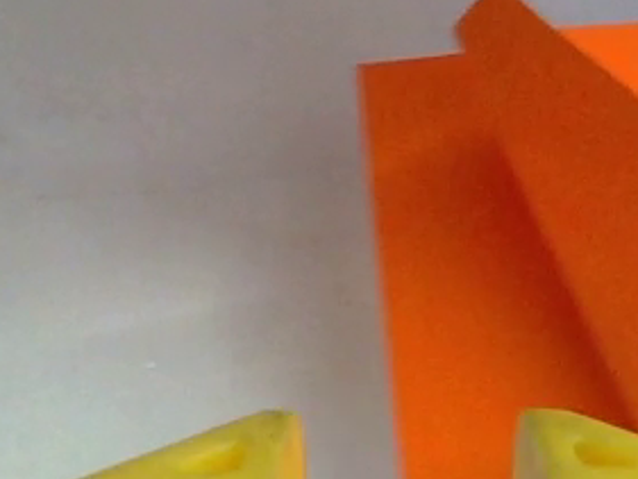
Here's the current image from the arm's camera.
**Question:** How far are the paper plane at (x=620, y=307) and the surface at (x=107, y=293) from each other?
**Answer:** roughly 4.6 in

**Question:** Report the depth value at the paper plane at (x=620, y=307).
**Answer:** roughly 7.2 in

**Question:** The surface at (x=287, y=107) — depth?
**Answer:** roughly 10.1 in

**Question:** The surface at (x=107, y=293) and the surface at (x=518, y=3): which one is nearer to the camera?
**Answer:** the surface at (x=518, y=3)

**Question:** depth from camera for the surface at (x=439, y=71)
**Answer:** roughly 7.8 in

